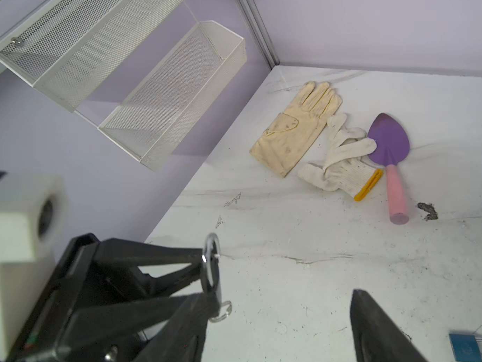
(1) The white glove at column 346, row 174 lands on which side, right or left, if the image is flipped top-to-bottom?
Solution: Right.
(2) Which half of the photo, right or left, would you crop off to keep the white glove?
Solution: Left.
